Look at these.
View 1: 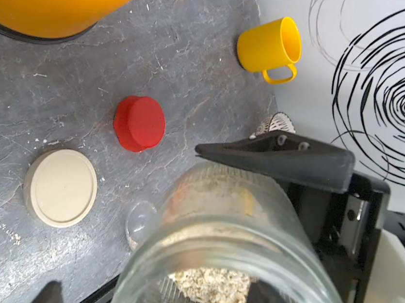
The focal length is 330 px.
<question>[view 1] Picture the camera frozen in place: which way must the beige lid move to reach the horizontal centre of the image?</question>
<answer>Right</answer>
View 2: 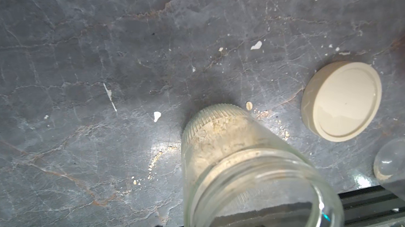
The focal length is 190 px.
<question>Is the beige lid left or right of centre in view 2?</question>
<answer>Right</answer>
